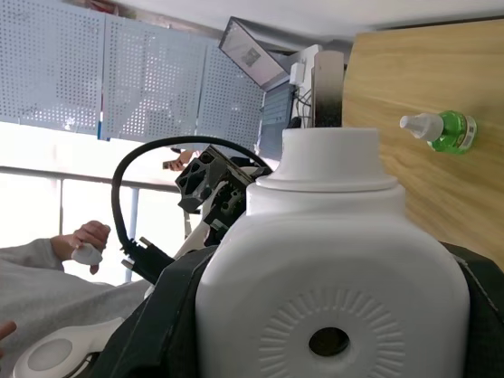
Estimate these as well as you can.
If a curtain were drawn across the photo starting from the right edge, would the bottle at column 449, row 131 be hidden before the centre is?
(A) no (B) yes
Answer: (B)
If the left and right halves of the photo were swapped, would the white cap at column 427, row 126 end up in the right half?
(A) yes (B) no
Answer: (B)
